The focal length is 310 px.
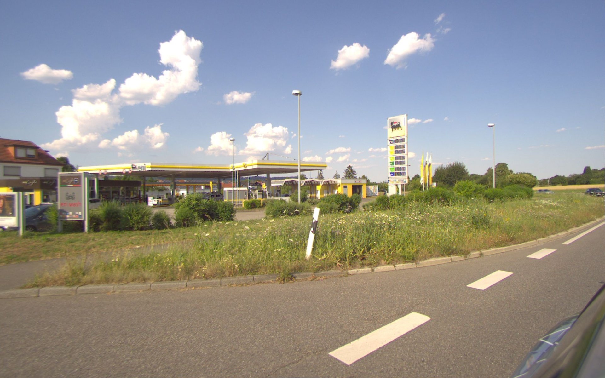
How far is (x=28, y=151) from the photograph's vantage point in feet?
151

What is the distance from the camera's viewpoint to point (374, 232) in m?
6.95

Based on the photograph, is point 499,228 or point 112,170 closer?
point 499,228

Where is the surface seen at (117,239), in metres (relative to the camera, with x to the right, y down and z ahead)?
(-5.07, 1.45, 8.75)

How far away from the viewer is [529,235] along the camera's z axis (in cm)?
853

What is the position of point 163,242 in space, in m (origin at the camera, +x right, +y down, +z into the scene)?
(-3.64, 1.46, 8.39)

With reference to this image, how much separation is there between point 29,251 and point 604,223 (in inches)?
780

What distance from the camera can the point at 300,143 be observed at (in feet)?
65.2

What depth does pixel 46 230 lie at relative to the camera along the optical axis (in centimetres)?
1115

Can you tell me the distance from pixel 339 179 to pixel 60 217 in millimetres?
60867

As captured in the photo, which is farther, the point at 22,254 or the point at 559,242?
the point at 559,242

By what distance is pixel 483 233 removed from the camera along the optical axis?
26.0 ft

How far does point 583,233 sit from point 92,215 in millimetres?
16830

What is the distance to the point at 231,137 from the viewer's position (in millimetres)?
37221

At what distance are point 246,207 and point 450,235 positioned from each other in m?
31.2

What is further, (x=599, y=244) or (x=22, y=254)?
(x=599, y=244)

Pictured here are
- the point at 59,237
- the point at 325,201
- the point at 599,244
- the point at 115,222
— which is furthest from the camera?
the point at 325,201

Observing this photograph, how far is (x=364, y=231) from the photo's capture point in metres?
7.15

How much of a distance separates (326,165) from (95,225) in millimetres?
35685

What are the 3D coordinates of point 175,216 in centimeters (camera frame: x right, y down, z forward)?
(-499, 122, 1274)

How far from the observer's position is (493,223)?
9.08m

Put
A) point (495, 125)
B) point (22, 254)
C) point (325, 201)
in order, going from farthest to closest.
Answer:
point (495, 125)
point (325, 201)
point (22, 254)

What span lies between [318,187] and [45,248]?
68.7 m
